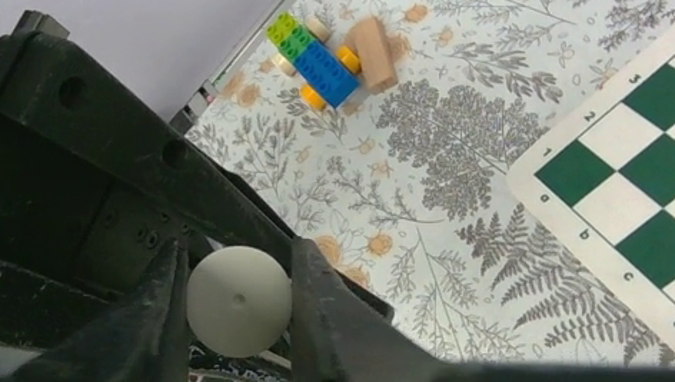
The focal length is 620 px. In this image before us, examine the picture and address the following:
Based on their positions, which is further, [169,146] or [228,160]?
[228,160]

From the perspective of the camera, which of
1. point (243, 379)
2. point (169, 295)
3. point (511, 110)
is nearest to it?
point (169, 295)

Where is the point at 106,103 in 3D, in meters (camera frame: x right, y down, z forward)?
(-0.056, -0.021, 0.143)

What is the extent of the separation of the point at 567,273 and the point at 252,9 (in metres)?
0.498

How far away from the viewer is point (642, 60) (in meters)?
0.457

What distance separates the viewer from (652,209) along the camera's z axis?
420mm

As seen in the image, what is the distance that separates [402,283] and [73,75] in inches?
15.14

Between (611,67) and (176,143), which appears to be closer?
(176,143)

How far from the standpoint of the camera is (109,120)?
14.4 cm

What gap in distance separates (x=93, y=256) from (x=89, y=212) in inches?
0.57

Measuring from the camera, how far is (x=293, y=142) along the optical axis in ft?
1.985

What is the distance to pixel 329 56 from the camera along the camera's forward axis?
553 mm

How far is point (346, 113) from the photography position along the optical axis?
1.910 ft

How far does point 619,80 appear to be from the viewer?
1.512 ft

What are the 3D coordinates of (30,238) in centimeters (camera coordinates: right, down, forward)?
(-8.0, 1.2, 15.2)

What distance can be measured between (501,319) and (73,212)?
345 mm

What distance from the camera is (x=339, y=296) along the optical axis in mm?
104

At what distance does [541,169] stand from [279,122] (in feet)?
0.867

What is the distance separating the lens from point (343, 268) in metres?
0.524

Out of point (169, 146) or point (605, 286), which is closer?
point (169, 146)

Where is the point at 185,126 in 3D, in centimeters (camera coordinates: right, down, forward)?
(-18.6, -7.8, 73.2)

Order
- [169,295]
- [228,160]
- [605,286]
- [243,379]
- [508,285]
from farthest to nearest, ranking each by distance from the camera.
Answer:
[228,160] > [508,285] > [605,286] > [243,379] > [169,295]

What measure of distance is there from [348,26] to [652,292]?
36.3 centimetres
